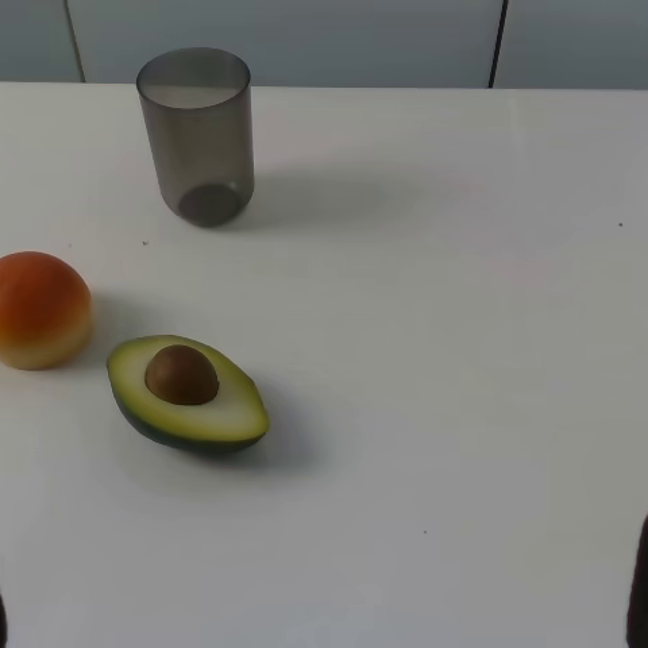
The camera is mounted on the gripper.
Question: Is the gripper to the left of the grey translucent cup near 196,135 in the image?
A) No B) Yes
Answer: A) No

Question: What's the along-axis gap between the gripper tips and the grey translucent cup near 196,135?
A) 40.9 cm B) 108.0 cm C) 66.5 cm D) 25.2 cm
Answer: A) 40.9 cm

